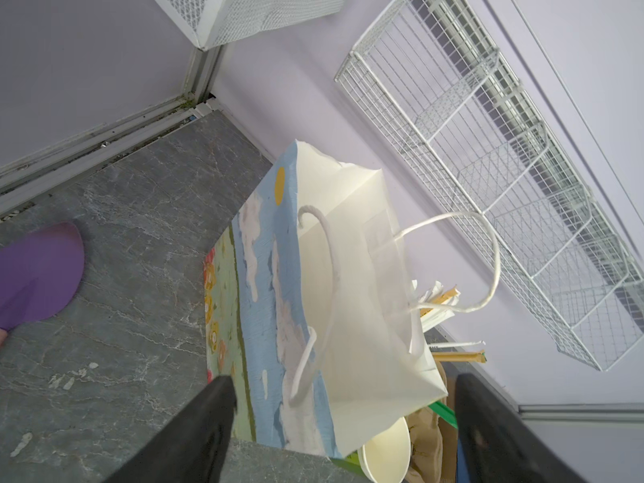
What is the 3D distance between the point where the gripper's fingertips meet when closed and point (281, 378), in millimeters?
105

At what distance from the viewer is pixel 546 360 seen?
66.5 cm

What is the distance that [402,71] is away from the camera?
407 millimetres

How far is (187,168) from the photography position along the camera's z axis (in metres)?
0.457

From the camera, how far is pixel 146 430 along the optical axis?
0.313 m

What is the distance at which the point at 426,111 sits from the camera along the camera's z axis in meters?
0.402

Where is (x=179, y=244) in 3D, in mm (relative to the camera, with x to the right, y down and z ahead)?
(-204, 4, 405)

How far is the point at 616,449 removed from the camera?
0.627 meters

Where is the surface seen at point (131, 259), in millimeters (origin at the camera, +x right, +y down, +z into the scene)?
(-243, 21, 365)

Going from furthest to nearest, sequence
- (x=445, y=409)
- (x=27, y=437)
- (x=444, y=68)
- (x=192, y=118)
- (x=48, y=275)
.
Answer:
(x=192, y=118), (x=444, y=68), (x=48, y=275), (x=27, y=437), (x=445, y=409)

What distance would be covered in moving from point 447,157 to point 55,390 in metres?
0.576

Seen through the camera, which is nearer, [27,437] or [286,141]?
[27,437]

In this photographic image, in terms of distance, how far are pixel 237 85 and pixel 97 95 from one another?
0.730 ft

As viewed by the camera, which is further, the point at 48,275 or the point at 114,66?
the point at 114,66

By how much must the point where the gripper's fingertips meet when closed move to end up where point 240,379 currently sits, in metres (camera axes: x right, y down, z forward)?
(-0.081, 0.070, 0.166)

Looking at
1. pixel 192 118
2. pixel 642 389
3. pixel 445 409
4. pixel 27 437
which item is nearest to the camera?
pixel 445 409

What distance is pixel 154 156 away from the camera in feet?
1.415

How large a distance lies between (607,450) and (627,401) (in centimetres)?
12.5

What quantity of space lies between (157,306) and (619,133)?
2.073 feet

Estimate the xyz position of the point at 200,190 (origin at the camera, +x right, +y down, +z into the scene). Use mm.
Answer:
(-196, -78, 455)

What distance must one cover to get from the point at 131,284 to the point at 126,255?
36mm

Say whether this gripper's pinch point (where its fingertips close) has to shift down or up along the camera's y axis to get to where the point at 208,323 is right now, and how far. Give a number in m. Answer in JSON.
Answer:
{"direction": "down", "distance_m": 0.054}

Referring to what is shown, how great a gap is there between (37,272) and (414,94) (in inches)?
20.55

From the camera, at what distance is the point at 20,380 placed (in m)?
0.278

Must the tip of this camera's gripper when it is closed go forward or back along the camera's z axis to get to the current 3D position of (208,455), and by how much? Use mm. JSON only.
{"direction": "back", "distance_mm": 27}

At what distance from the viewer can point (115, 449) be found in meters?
0.294

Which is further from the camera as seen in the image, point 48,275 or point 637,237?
point 637,237
